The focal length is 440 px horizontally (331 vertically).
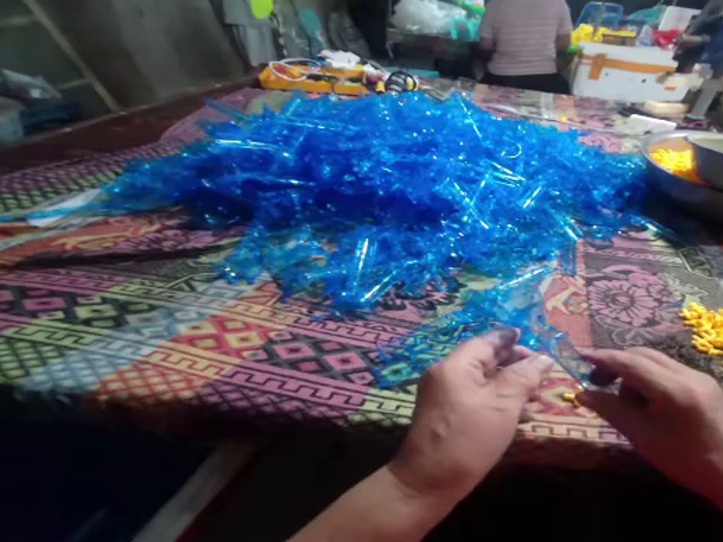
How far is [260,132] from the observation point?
62.7 centimetres

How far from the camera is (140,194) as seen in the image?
0.635 m

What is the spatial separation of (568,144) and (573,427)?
1.891 ft

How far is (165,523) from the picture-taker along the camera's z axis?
0.433 meters

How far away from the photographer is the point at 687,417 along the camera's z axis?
21.1 cm

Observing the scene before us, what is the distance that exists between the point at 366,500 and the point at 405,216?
41.3 centimetres

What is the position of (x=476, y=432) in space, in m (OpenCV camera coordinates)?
(0.061, 0.113, 0.233)

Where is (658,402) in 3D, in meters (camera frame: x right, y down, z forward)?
(0.170, 0.104, 0.226)

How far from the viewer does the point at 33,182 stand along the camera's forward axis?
0.724 metres

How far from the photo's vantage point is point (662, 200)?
23.03 inches

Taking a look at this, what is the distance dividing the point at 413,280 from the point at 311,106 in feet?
1.196

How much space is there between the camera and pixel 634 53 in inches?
75.04

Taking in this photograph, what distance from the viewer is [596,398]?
267mm

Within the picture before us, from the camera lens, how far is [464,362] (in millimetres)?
265

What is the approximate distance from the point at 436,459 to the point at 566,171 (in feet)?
1.862

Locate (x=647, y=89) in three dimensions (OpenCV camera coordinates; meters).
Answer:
(1.471, -1.278, 1.927)
